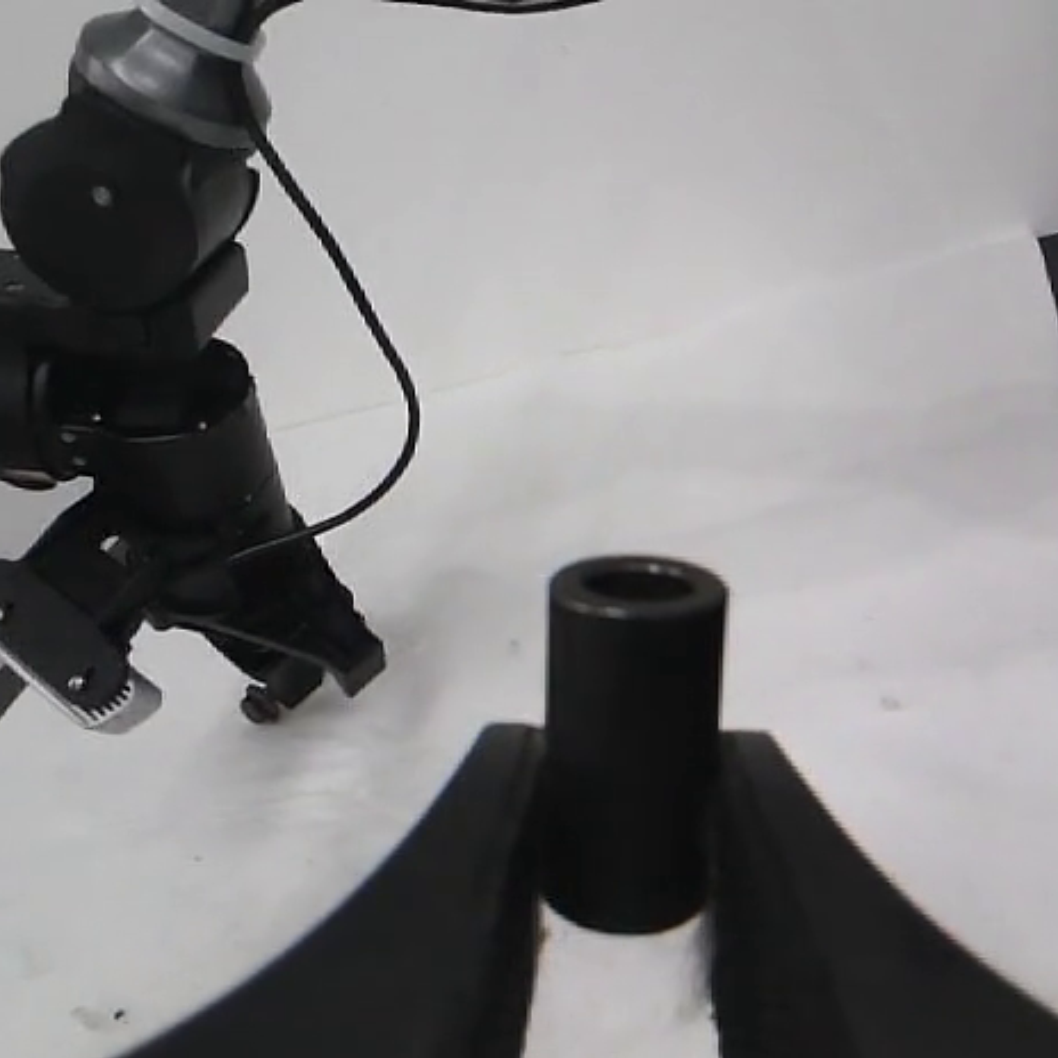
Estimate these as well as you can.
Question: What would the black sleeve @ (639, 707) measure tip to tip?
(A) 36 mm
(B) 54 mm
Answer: A

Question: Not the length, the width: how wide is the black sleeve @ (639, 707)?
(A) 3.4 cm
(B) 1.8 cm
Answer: B

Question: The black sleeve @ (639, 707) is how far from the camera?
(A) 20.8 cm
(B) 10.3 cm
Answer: B

